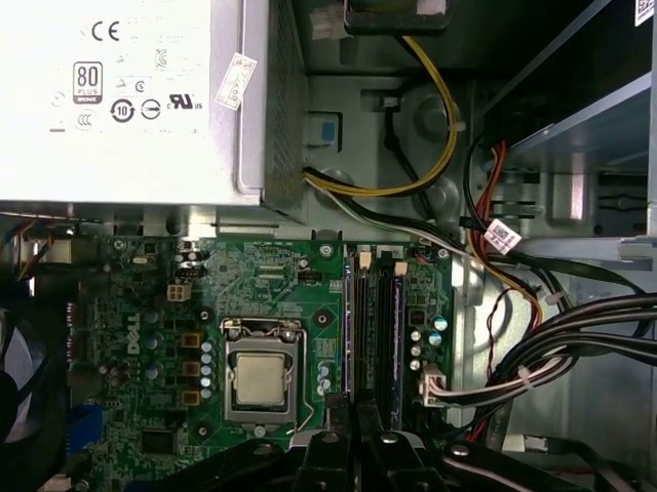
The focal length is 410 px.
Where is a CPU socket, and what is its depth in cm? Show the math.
Pixel: (263, 358)
Endpoints: (262, 318), (262, 424)
Apparent size = 424 - 318 = 106 px
Physical size ≈ 6.7 cm
Depth = focal length · physical size / apparent size = 410 · 6.7 / 106 = 25.9 cm
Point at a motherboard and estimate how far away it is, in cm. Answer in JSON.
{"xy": [216, 342], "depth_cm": 25.7}
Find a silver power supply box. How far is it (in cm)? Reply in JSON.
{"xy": [138, 101], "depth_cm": 11.5}
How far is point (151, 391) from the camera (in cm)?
26.0
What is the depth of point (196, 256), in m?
0.258
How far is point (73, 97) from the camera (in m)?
0.116
